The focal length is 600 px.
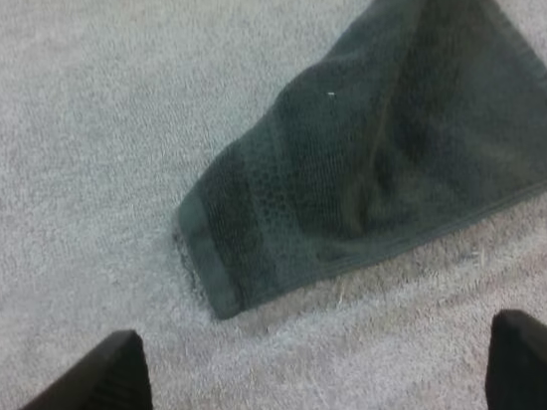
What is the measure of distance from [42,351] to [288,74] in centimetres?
20.5

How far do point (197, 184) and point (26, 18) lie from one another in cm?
15.0

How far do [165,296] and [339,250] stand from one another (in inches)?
3.71

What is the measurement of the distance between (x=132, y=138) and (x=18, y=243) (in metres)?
0.08

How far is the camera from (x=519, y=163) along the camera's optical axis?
13.87 inches

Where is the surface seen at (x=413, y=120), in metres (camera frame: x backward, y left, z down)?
(-0.359, -0.083, -0.050)

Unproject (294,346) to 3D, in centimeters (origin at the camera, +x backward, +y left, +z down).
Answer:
(-30.4, -1.1, 7.1)

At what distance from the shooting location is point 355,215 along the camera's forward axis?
33.2 cm

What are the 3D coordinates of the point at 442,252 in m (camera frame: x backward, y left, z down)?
(-0.328, -0.092, 0.026)

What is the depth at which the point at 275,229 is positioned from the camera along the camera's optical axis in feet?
1.07

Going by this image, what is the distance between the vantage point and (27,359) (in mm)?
293

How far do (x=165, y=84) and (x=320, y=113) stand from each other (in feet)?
0.30

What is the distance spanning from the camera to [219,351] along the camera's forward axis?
301mm

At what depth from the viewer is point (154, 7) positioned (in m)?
0.38

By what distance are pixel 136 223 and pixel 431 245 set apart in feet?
0.52

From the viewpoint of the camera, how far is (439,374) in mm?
303

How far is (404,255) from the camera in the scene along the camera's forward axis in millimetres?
326

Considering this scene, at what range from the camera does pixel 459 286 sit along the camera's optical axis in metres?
0.32
